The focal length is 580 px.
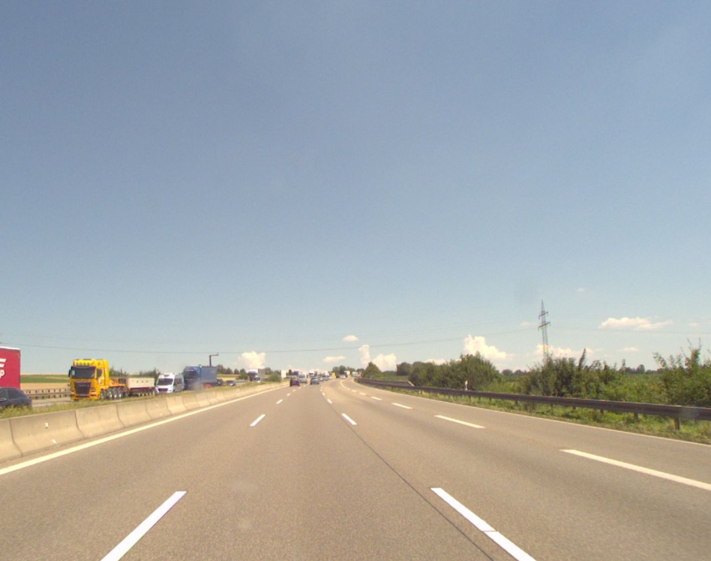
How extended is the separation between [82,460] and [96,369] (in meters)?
42.2

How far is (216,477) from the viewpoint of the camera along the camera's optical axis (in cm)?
878

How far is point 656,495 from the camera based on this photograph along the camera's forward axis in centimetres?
761

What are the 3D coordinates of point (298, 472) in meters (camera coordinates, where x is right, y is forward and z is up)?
(-0.97, 9.29, -3.15)

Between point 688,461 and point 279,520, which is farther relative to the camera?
point 688,461

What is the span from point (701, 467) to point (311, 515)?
7264mm

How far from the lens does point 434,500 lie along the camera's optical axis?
23.6ft

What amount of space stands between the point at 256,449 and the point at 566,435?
27.6ft

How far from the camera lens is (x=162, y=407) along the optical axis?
23.7 meters

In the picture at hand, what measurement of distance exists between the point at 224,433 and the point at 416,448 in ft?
21.6

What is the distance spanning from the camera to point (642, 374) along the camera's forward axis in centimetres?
2460

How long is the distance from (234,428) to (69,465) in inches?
325

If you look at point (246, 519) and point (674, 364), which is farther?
point (674, 364)

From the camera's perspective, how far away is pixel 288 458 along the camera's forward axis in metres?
11.1

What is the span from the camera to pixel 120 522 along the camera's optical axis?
5.79 m

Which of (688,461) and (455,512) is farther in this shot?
(688,461)

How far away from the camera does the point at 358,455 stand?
1160 centimetres

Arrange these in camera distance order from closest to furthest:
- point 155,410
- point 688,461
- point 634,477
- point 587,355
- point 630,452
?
point 634,477 < point 688,461 < point 630,452 < point 155,410 < point 587,355

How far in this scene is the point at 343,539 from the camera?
529 centimetres

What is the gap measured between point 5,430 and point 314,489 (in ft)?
23.8

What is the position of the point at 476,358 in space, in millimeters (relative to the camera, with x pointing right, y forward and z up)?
(10249, 51991, -6867)

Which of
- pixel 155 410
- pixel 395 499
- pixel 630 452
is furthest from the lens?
pixel 155 410

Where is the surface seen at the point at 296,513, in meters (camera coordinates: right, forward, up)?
(-0.69, 6.30, -2.62)
